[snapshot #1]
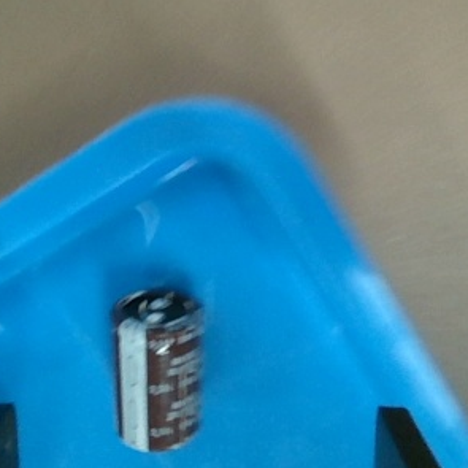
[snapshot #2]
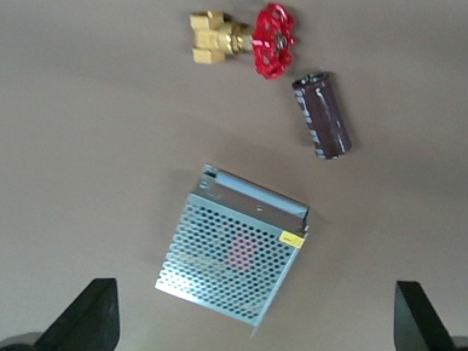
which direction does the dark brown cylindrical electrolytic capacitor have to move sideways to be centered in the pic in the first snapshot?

right

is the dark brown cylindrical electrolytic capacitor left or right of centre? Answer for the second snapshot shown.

right

